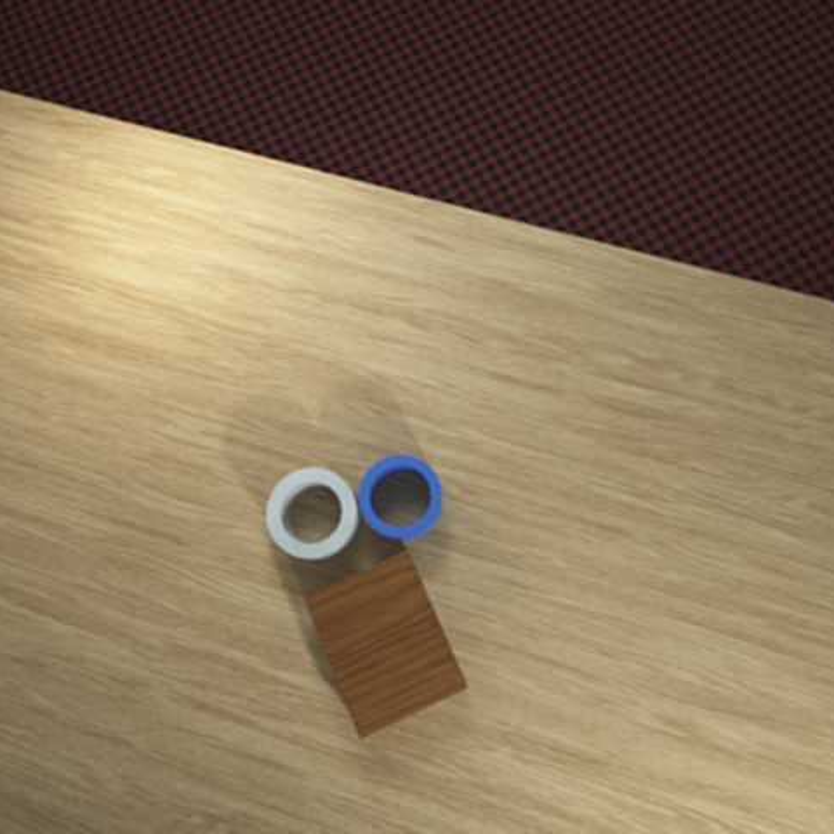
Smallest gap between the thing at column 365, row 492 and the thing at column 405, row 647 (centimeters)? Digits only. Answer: 1.5
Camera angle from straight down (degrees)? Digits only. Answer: 14
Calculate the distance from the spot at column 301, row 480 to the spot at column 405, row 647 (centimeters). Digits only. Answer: 23.4
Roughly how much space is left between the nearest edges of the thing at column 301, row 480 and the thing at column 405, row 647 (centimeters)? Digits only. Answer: 3.5
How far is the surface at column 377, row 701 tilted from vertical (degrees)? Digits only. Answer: 90
